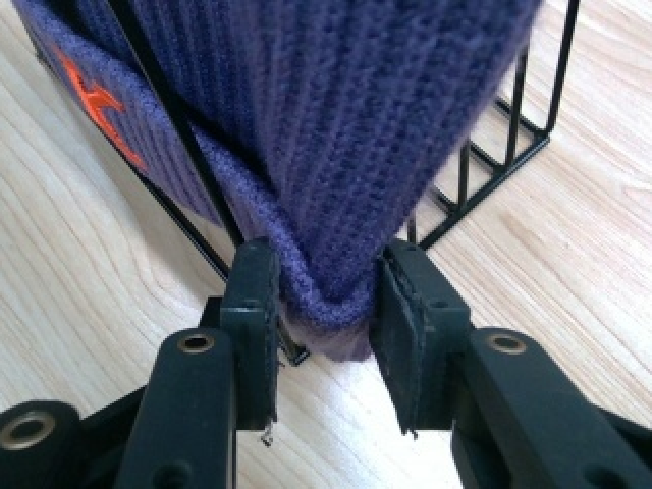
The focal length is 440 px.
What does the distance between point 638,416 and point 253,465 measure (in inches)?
5.66

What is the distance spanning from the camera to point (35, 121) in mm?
191

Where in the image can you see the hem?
(337, 314)

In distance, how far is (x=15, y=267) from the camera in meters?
0.17

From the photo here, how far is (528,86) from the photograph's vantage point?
0.755 feet

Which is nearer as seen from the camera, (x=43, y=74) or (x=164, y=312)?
(x=164, y=312)

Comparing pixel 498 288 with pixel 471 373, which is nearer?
pixel 471 373

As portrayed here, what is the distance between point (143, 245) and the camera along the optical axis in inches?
6.91

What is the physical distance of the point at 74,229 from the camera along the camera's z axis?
6.88 inches

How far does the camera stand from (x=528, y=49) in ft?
0.79

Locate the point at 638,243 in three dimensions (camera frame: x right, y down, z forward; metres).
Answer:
(0.135, 0.000, 0.204)

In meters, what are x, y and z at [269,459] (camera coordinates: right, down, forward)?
(-0.020, 0.075, 0.153)

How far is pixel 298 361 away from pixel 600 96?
0.20m

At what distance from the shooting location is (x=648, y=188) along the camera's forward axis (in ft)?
0.71

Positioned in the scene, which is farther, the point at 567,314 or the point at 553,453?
the point at 567,314

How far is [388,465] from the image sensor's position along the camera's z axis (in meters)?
0.16

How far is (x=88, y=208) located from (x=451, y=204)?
0.508 feet
